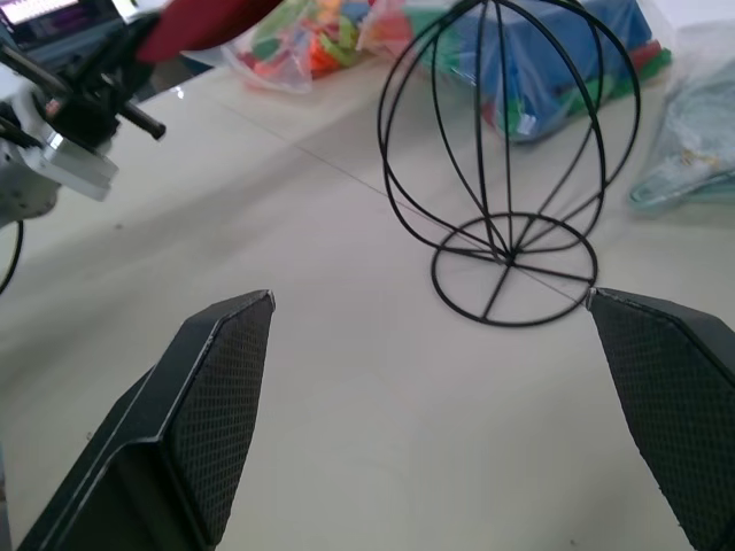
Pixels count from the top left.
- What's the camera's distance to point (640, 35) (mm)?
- Approximately 483 millimetres.
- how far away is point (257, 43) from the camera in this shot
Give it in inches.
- Roughly 29 inches.
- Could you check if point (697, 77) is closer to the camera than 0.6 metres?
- yes
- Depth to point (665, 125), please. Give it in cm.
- The camera is 39 centimetres from point (665, 125).
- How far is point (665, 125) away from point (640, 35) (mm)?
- Just about 164 millimetres.
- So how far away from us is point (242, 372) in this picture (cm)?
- It's 8 centimetres away.
